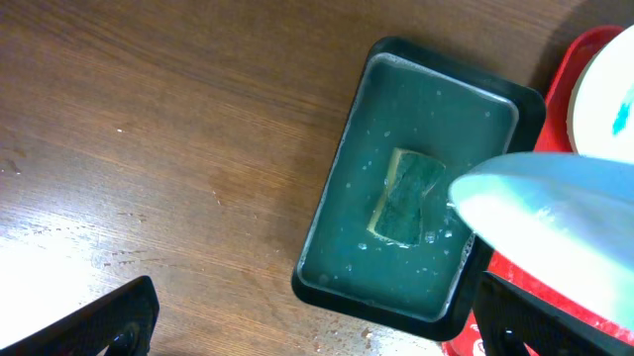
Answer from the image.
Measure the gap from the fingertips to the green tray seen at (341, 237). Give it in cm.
~25.4cm
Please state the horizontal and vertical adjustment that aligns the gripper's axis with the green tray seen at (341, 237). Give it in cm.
right by 2.5cm; down by 13.7cm
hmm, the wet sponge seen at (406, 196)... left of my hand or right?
right
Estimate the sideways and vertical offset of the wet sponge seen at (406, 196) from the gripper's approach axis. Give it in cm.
right by 9.2cm; down by 9.1cm
